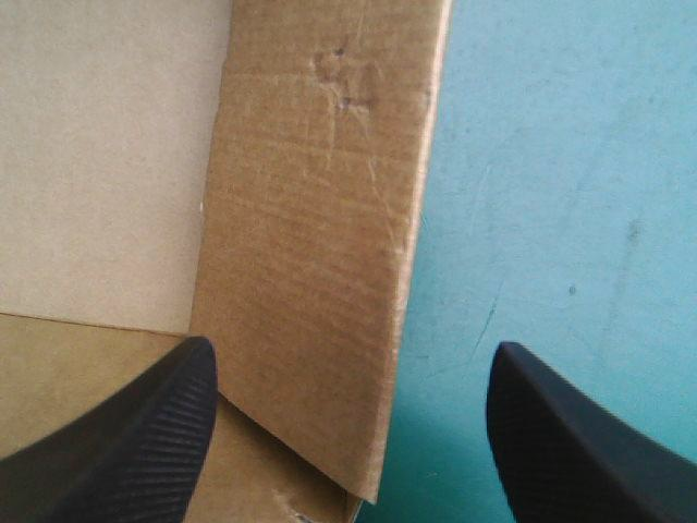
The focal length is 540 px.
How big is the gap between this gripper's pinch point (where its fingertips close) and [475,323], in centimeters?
13.7

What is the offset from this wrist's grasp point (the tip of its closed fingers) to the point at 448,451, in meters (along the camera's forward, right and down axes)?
(0.129, 0.046, 0.068)

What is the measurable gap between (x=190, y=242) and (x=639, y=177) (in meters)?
0.203

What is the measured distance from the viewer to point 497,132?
0.240 metres

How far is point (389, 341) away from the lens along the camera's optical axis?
14.3 centimetres

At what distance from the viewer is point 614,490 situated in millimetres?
69

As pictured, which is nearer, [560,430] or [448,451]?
[560,430]

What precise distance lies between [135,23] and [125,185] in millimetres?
69

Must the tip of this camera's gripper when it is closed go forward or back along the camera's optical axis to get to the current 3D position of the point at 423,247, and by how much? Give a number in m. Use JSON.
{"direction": "forward", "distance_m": 0.121}

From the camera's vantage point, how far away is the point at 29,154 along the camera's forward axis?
236mm

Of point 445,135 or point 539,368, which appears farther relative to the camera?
point 445,135

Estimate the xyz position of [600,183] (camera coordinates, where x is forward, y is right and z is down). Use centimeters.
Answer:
(24.2, 11.3, -2.3)

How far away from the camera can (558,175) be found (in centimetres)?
24.2

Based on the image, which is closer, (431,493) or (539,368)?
(539,368)

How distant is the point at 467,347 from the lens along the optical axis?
248 millimetres

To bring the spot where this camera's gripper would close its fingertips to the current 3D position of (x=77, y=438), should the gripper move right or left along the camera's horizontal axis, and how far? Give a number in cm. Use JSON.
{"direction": "left", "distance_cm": 4.0}

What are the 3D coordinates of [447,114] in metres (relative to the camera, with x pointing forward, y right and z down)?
(0.239, 0.044, -0.054)

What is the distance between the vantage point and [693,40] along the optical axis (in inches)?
9.35

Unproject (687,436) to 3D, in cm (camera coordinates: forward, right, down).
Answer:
(25.2, 15.8, 9.3)

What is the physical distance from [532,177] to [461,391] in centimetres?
10.3

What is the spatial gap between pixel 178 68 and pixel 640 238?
0.218m

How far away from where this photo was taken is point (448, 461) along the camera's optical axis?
0.825ft

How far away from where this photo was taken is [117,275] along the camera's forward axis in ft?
0.791

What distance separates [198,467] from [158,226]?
0.488ft

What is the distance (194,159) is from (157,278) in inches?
2.19
